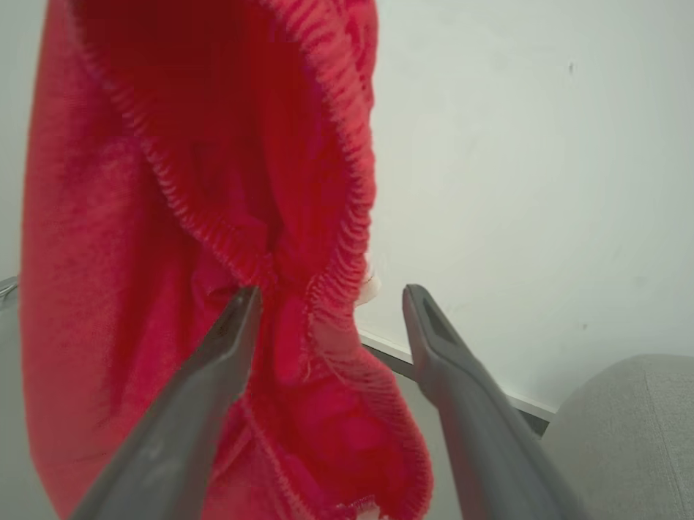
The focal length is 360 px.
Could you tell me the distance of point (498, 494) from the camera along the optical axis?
5.3cm

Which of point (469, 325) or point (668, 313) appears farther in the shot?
point (469, 325)

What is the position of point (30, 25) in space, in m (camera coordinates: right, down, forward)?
(-0.592, -0.442, 0.647)

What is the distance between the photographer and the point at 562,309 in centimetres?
55.1

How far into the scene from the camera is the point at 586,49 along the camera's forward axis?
17.18 inches

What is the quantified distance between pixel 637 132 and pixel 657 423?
346 millimetres

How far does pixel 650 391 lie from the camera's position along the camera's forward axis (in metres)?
0.347

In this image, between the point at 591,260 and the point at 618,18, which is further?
the point at 591,260

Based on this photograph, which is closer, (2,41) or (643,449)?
(643,449)

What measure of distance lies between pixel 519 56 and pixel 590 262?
301 mm

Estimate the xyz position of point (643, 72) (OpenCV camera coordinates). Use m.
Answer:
(0.351, -0.224, 0.418)

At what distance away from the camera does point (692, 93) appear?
40.3cm

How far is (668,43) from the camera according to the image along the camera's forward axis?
398 millimetres

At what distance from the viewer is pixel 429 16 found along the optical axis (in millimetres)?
503

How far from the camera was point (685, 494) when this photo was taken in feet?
0.804

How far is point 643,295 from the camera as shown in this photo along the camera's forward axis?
0.493 m

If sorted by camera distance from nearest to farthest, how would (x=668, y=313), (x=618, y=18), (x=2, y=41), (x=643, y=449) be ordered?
(x=643, y=449)
(x=618, y=18)
(x=668, y=313)
(x=2, y=41)

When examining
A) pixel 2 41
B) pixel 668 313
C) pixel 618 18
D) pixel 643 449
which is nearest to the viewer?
pixel 643 449

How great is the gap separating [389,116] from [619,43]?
30.2 cm

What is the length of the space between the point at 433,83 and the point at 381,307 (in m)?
0.399

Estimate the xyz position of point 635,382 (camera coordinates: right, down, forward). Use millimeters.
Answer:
(318, 134, 371)

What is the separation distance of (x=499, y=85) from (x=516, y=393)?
1.689ft

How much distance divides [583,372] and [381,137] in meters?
0.512
